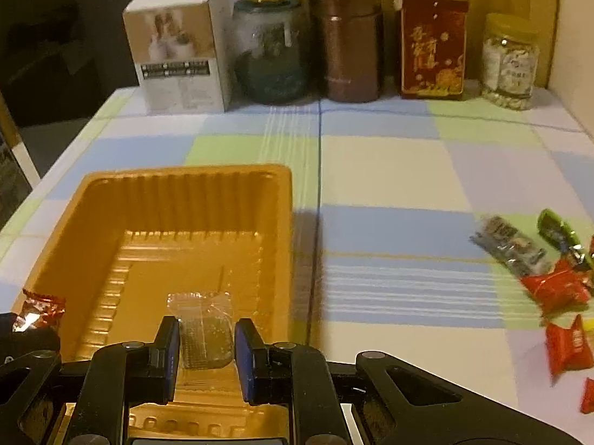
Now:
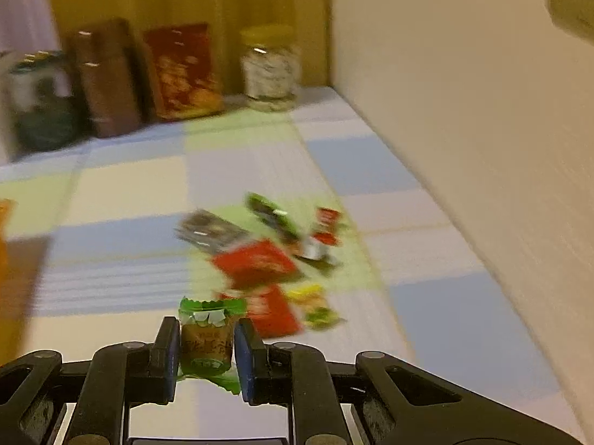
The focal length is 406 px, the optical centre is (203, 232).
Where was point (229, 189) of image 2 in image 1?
[503, 195]
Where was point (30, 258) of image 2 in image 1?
[298, 239]
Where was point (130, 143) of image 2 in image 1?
[372, 114]
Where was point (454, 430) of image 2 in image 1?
on the gripper
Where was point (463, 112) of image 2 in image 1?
out of view
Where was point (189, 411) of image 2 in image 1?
out of view
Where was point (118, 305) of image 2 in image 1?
[431, 317]
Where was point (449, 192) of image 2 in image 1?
out of view
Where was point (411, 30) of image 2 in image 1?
out of view
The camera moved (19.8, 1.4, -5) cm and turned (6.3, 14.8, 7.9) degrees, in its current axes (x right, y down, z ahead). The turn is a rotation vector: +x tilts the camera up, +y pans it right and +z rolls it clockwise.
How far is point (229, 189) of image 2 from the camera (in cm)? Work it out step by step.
Match in image 1: (503, 195)
Lens distortion: too large to triangulate
Estimated depth ≈ 50.1 cm
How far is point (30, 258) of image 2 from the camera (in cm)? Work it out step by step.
Match in image 1: (298, 239)
Lens distortion: too large to triangulate
Estimated depth ≈ 44.7 cm
